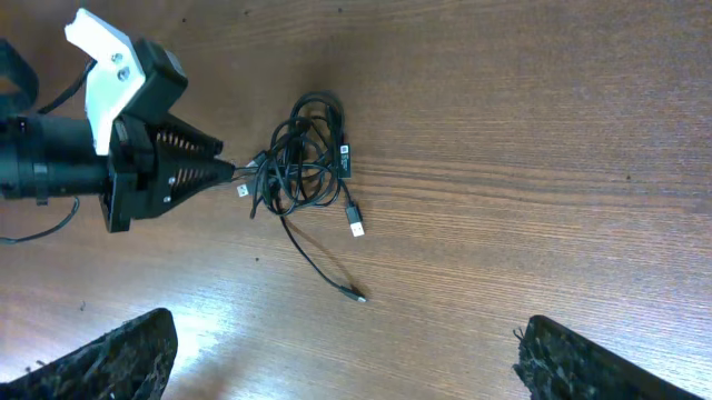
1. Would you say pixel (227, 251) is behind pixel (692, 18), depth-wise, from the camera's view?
yes
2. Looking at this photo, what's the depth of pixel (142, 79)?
221mm or so.
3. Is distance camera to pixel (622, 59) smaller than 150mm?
no
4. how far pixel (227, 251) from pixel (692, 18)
Just about 474mm.
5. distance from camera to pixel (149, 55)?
Maybe 225mm.
